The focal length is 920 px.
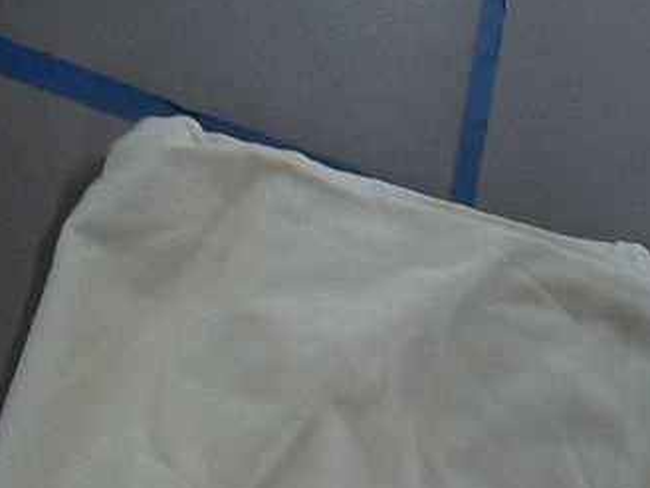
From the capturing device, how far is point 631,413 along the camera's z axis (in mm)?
302

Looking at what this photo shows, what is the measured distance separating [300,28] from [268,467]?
0.422ft

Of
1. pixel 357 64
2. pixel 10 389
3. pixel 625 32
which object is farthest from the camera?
pixel 625 32

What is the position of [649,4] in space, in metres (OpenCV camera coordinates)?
(0.122, -0.090, 0.341)

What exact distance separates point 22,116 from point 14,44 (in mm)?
19

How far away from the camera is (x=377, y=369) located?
10.40 inches

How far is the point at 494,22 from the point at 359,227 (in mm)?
97

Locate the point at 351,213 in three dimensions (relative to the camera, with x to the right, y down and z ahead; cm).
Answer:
(0.8, -0.9, 26.2)

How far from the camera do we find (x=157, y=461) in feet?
0.78

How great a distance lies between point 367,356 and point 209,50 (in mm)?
99

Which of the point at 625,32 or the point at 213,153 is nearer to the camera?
the point at 213,153

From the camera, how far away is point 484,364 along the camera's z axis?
282 millimetres

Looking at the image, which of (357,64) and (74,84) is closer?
(74,84)

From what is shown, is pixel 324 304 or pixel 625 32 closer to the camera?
pixel 324 304

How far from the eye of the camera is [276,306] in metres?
0.25

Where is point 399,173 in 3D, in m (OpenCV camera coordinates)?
(0.023, -0.022, 0.288)

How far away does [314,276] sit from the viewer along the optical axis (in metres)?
0.26

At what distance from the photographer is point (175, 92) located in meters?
0.26

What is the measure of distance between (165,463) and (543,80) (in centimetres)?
18.0

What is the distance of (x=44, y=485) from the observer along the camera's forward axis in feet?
0.75

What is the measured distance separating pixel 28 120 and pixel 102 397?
75 mm

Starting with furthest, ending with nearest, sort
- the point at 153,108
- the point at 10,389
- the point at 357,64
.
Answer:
the point at 357,64
the point at 153,108
the point at 10,389

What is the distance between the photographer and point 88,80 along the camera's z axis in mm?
251
